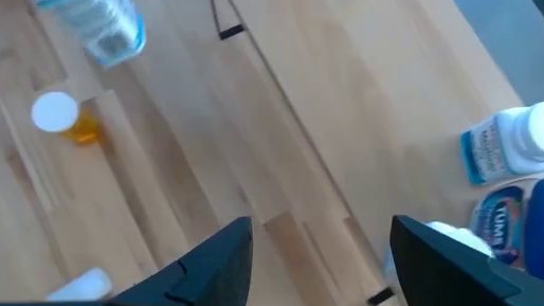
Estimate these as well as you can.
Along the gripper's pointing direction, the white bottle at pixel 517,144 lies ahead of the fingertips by 13.0 centimetres.
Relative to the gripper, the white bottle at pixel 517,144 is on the right.
